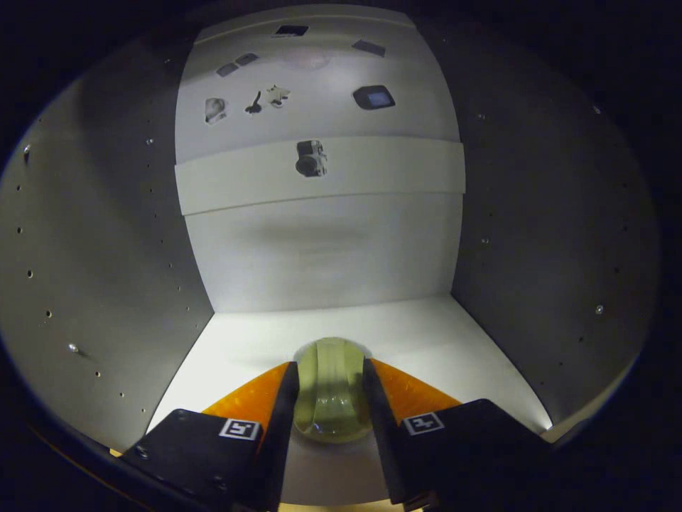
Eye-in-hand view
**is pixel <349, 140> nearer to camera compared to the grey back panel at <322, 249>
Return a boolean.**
true

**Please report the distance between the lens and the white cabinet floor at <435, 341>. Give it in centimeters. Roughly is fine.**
approximately 23 cm

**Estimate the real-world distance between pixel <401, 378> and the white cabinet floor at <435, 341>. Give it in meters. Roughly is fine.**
approximately 0.14 m

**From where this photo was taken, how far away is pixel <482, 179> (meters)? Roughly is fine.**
approximately 0.21 m

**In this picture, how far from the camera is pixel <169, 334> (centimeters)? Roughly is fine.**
approximately 18 cm

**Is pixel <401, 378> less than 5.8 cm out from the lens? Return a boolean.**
false

